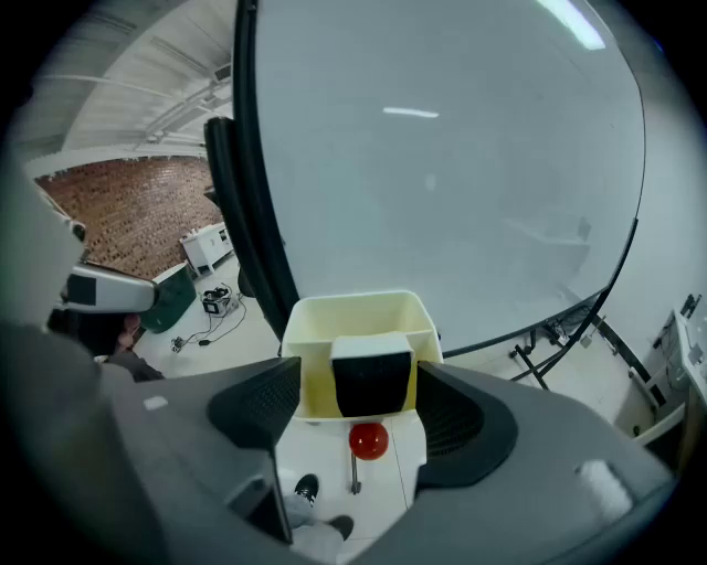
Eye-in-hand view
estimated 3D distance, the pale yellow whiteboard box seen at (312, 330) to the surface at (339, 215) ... 0.116 meters
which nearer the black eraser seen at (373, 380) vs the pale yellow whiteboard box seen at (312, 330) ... the black eraser
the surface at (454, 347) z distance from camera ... 0.231 meters
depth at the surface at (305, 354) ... 0.127 meters
